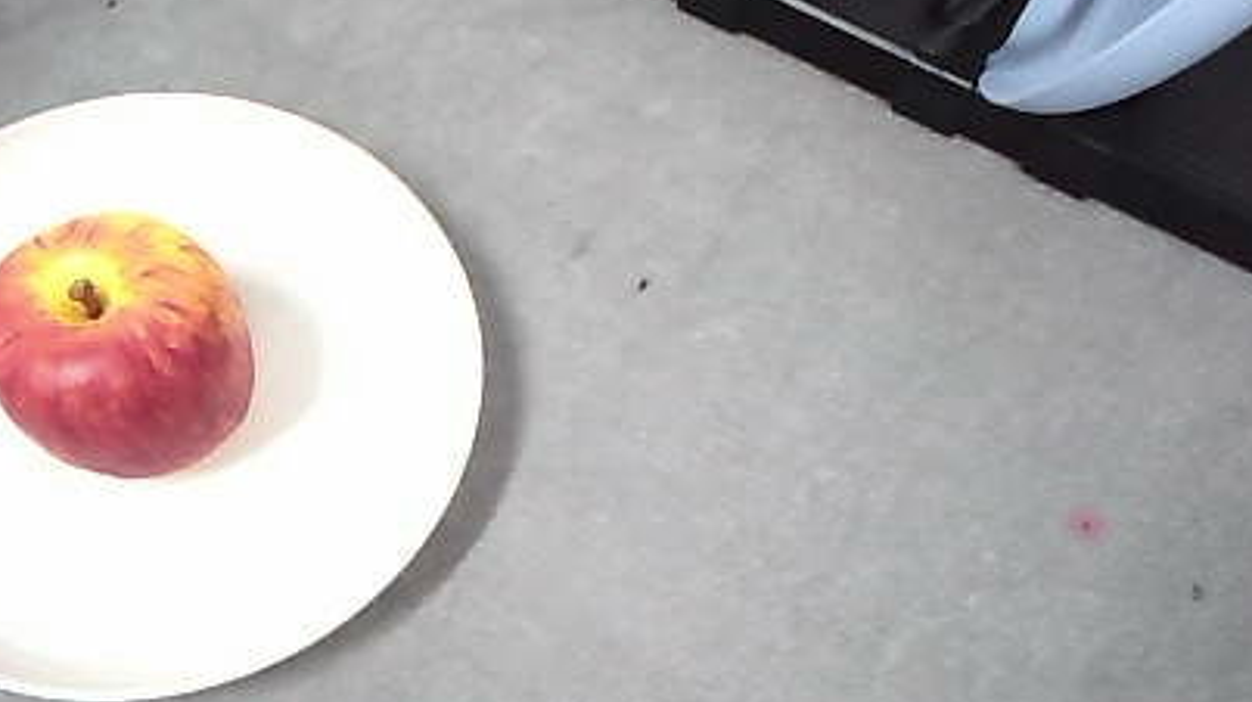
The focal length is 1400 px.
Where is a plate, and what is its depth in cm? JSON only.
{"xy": [45, 576], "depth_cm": 41.7}
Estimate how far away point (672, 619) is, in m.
0.42
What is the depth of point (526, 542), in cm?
42.7
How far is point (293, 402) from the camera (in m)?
0.44
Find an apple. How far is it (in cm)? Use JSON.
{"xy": [107, 324], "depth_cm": 36.6}
